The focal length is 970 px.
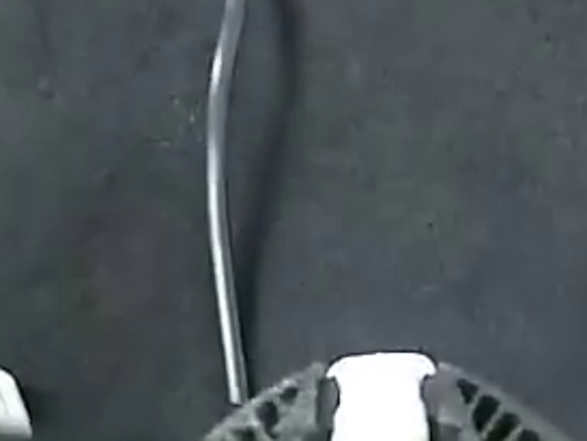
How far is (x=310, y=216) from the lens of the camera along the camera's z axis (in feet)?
0.77

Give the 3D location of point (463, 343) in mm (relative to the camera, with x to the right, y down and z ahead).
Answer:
(39, 28, 221)

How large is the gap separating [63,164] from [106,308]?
3.7cm

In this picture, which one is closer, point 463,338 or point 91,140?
point 463,338

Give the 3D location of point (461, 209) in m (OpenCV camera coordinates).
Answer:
(0.039, -0.003, 0.228)

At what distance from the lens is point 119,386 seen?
23.3cm

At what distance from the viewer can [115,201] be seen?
243 mm

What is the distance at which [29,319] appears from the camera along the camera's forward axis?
240 millimetres

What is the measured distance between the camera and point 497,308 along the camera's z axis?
222 mm

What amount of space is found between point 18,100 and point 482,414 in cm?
17.0

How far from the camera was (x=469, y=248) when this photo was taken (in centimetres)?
22.6

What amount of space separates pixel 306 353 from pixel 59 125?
83 mm

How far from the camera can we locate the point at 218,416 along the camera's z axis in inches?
8.96

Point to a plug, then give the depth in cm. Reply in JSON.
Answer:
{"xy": [383, 414], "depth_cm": 11.8}

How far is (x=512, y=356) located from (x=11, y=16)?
0.15 m

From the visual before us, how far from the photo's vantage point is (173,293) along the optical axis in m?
0.24

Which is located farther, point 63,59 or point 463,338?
point 63,59
